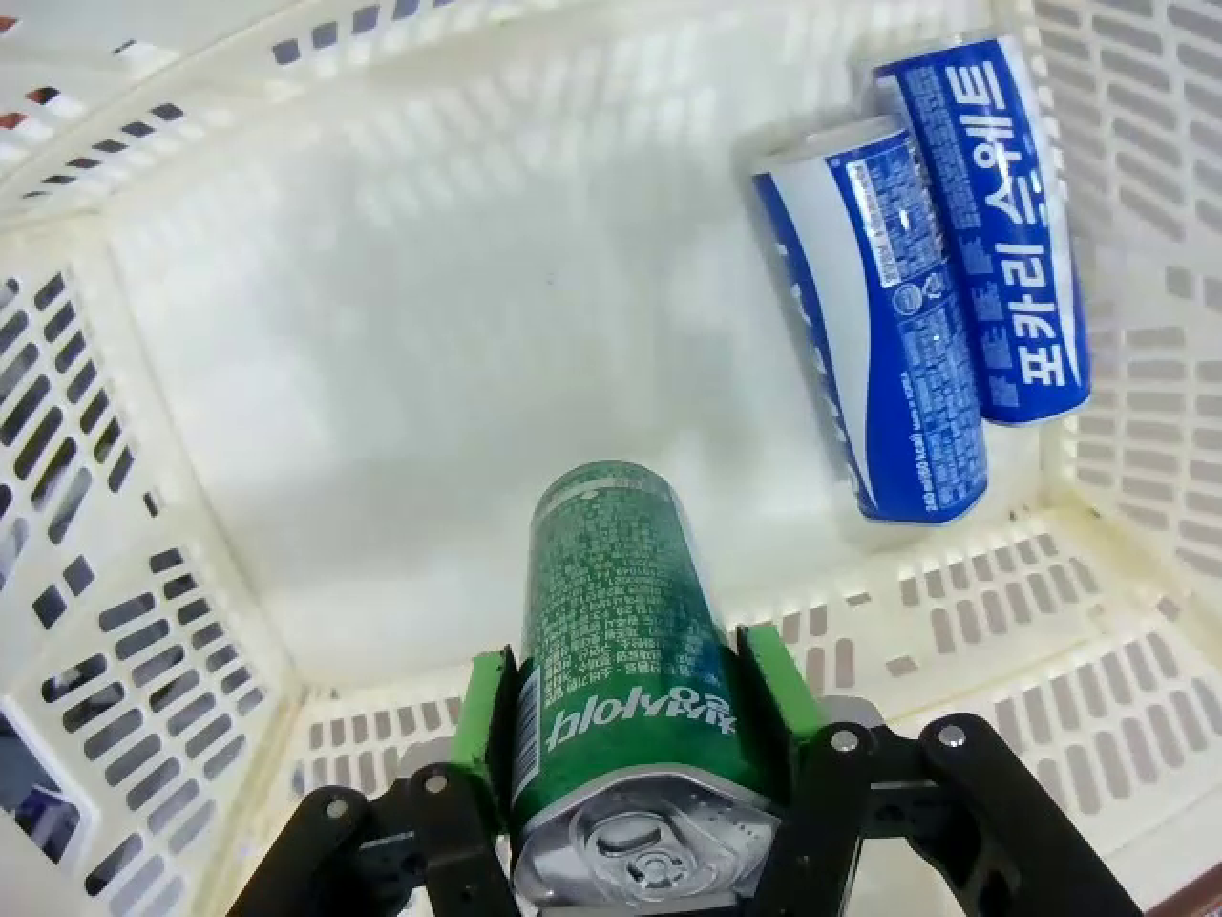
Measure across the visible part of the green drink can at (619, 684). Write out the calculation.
True size ≈ 4.3 cm
Edges: (524, 684), (737, 684)
Size in the image = 737 − 524 = 213 px
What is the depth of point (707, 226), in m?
0.225
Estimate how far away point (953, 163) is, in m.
0.178
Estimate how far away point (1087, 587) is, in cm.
22.4
